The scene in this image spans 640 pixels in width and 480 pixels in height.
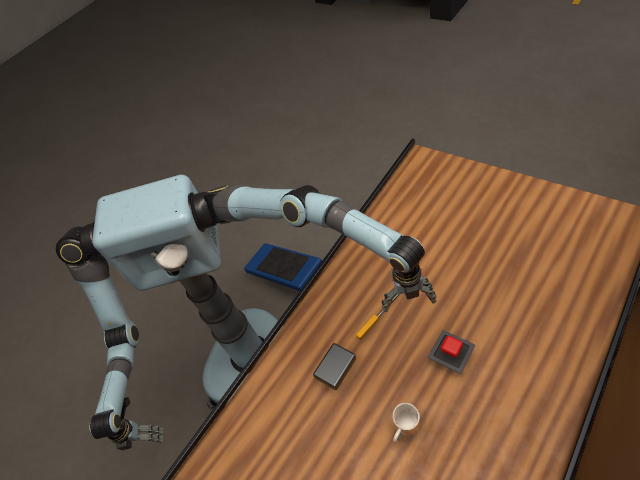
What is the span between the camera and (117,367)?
1.508m

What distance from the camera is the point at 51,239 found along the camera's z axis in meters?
3.482

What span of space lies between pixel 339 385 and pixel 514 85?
2.930 m

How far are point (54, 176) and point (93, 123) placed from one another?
2.189 feet

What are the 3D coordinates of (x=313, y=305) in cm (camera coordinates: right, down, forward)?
(-2.3, 23.6, 171.2)

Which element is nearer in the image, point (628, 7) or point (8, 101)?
point (628, 7)

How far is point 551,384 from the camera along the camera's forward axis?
1.394 m

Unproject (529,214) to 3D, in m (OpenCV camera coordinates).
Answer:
(0.781, -0.095, 1.770)

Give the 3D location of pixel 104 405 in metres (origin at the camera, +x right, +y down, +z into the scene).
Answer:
(-0.636, 0.488, 1.401)

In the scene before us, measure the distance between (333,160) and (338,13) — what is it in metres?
2.082

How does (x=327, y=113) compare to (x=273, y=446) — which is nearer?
(x=273, y=446)

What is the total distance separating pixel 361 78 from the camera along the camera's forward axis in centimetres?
394.7

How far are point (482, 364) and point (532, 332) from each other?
0.639 ft

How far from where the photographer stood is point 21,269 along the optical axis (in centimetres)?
335.3

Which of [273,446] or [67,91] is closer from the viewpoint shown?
[273,446]

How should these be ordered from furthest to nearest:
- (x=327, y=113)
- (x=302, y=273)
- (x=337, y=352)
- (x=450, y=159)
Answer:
(x=327, y=113) → (x=302, y=273) → (x=450, y=159) → (x=337, y=352)

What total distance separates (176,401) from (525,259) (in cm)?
188.6

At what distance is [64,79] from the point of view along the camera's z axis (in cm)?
493.6

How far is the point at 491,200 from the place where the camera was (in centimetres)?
184.4

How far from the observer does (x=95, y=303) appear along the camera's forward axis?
1.534 metres

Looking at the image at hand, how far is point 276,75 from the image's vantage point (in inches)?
166.09

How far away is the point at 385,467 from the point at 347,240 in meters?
0.828

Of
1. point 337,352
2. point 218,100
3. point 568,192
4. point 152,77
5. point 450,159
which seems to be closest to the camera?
point 337,352
